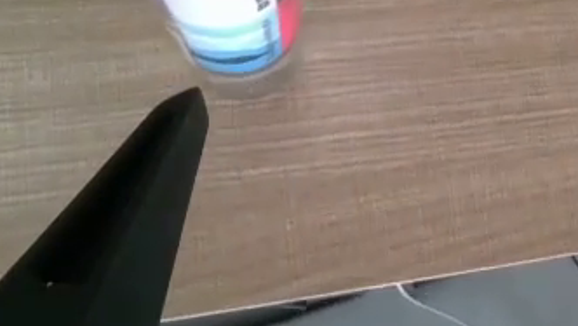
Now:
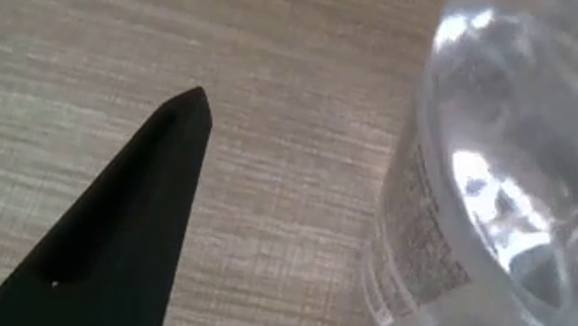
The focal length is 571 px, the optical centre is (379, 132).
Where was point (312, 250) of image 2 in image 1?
[154, 54]
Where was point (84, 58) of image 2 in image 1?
out of view
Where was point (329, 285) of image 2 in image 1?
[173, 71]
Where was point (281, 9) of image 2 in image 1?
out of view
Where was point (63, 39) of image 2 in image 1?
out of view
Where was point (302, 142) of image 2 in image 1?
out of view
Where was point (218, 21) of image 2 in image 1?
out of view
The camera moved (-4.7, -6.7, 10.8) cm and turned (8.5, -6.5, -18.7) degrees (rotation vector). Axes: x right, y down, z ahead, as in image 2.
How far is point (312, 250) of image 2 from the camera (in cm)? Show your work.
In image 1: (154, 54)
Lens distortion: small
With the camera's turn undone = (154, 54) rotated by (-8.5, 6.5, 18.7) degrees = (249, 85)
Disparity in y = 85 - 250 = -165 px
Pixels from centre = 85 - 132 = -47 px
Depth = (focal length * move down - pixels from centre * move ahead) / disparity = (571 * (-6.7) - (-47) * 10.8) / (-165) = (-3825.7 - (-507.6)) / (-165) = -3318.1 / (-165) = 20.1 cm
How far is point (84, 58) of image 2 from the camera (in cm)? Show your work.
In image 1: out of view, so can't triangulate
Estimated depth: about 21.0 cm
